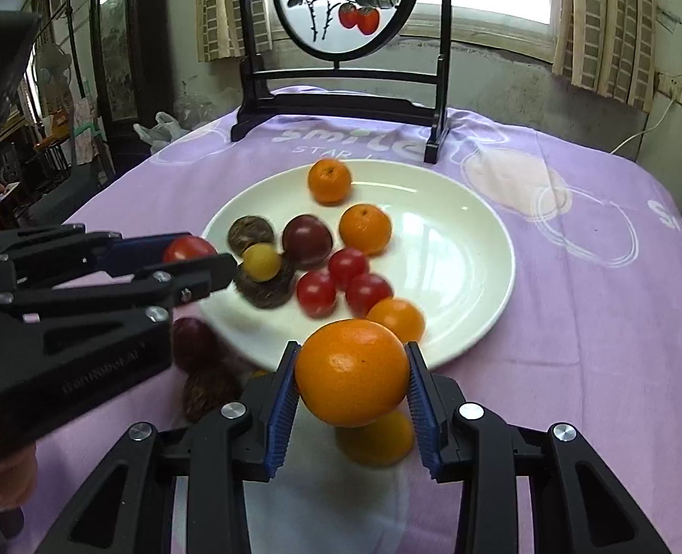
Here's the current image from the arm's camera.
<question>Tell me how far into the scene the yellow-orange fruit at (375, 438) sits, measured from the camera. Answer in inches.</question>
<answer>6 in</answer>
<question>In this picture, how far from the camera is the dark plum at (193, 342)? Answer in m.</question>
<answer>0.19 m</answer>
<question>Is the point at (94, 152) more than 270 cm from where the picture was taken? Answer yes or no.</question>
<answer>no</answer>
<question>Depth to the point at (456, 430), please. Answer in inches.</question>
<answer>3 in</answer>
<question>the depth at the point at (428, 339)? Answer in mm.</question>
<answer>204 mm</answer>
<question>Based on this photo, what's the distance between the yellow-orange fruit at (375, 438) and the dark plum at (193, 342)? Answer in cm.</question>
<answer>13 cm</answer>
